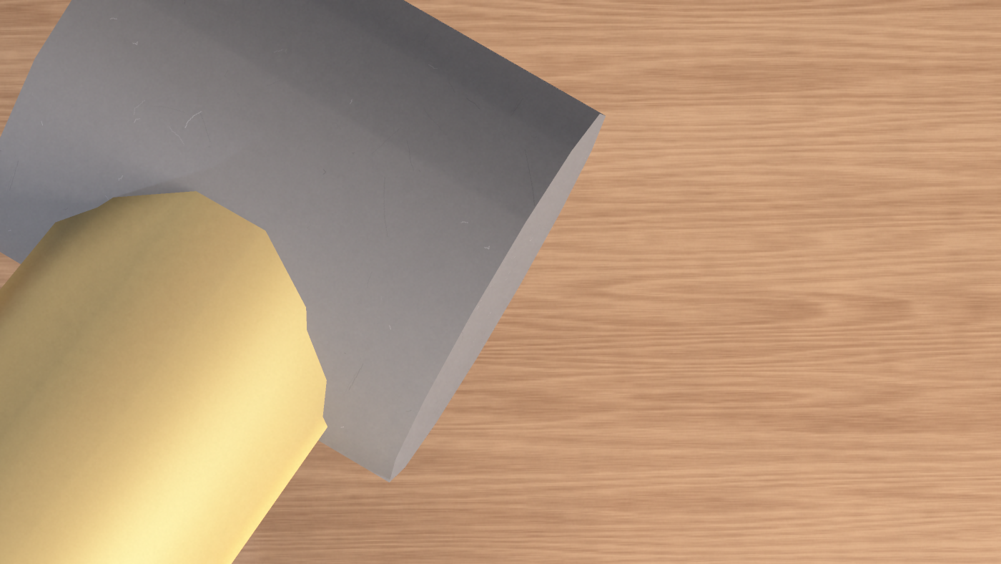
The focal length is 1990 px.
For this image, determine the depth of the spot at pixel (454, 177). (in millimeters) A rough figure will do. Return JSON.
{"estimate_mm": 364}
From the camera's point of view, how much farther is the spot at pixel (836, 542) than the spot at pixel (9, 556), in millimeters? A rough figure will do. Return JSON.
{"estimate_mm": 1367}
If I'm looking through this camera, how far away is the spot at pixel (274, 257), in millimeters? A rough figure will do. Return JSON.
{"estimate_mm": 365}
Report the depth value at the spot at pixel (419, 421). (in millimeters) A rough figure will do. Return JSON.
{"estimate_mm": 384}
